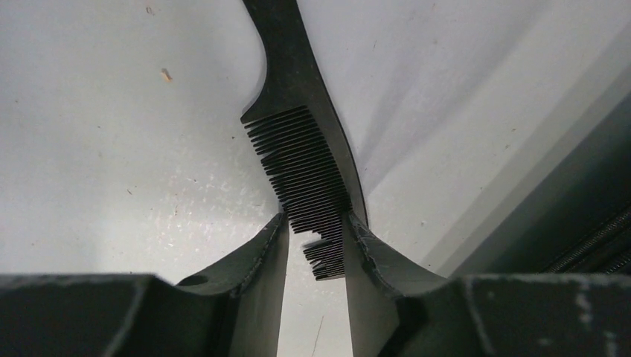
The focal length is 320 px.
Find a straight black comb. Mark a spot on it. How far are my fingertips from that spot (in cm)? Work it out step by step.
Where the fingertips would meet: pixel (314, 220), depth ≈ 14.9 cm
Straight black comb: pixel (290, 119), depth ≈ 11.8 cm
Ahead = object depth − fingertip depth = 11.8 − 14.9 = -3.1 cm
Right of the fingertips ≈ -0.8 cm
Down from the fingertips ≈ -4.1 cm
Distance = √(ahead² + right² + down²) = √((-3.1)² + (-0.8)² + (-4.1)²) = 5.2 cm
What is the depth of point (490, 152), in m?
0.143
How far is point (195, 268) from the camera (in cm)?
16.5
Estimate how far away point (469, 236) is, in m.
0.180
